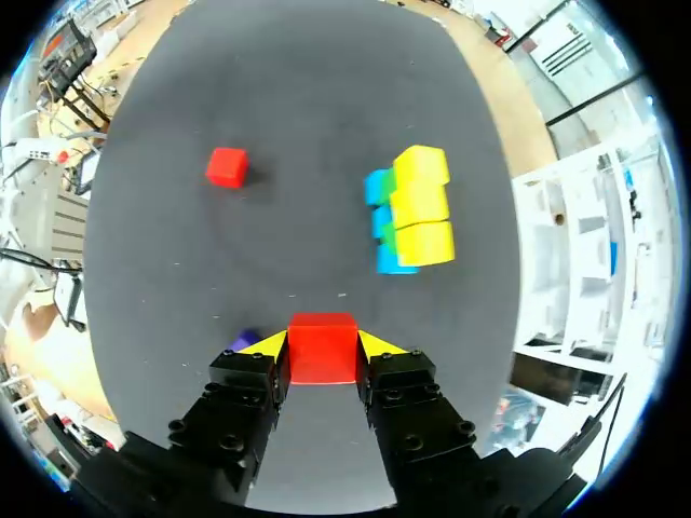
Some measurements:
Q: Could you estimate how far the surface at (x=282, y=201) is from the camera? No need to be exact.
A: Approximately 0.22m
Q: Tell me the distance between the camera and the surface at (x=354, y=420). No need to be exact.
A: Approximately 0.22m
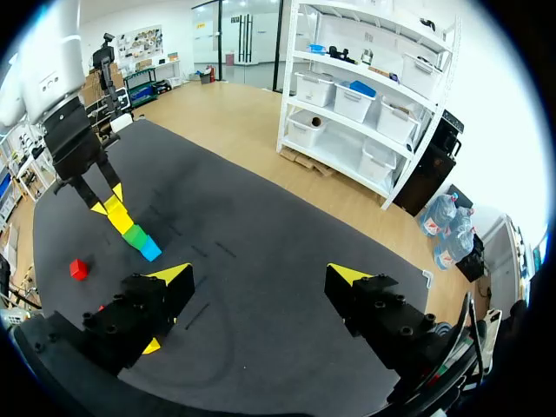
Q: Could you estimate how far the surface at (x=360, y=76) is from the camera? No need to be exact.
A: Approximately 1.11m
Q: Tell me the distance between the camera and the surface at (x=246, y=276). No need to be exact.
A: Approximately 0.27m
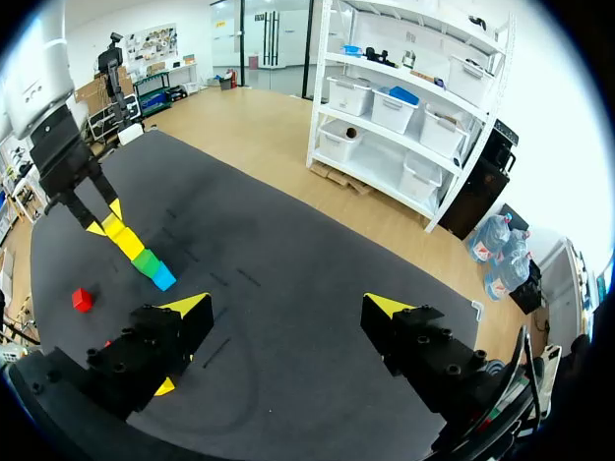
Q: Could you estimate how far the surface at (x=303, y=60) is from the camera? No need to be exact.
A: Approximately 2.42m
Q: Tell me the distance between the camera and the surface at (x=398, y=117). No need to be exact.
A: Approximately 1.03m
